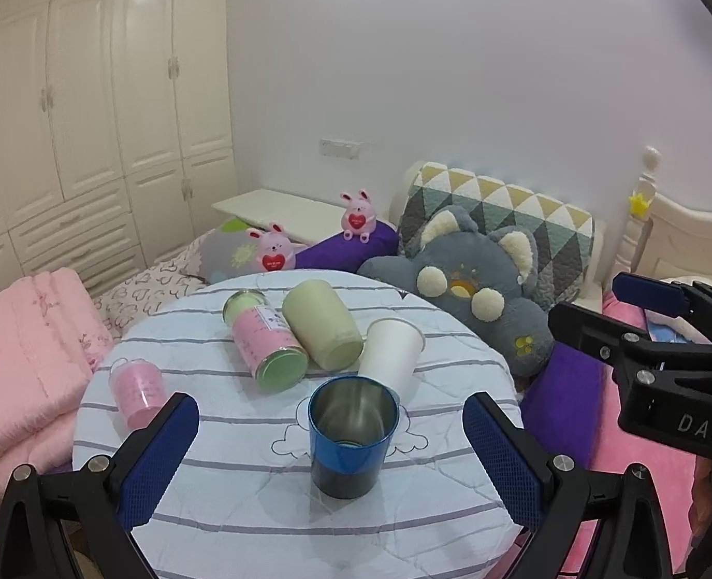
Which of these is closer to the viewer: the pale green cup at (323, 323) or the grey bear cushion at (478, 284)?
pale green cup
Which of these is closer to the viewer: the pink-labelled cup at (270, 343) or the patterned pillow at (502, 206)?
pink-labelled cup
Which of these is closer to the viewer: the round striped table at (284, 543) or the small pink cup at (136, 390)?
round striped table
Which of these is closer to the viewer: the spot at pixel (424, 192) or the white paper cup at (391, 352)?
white paper cup at (391, 352)
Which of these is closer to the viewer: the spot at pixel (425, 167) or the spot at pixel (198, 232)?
spot at pixel (425, 167)
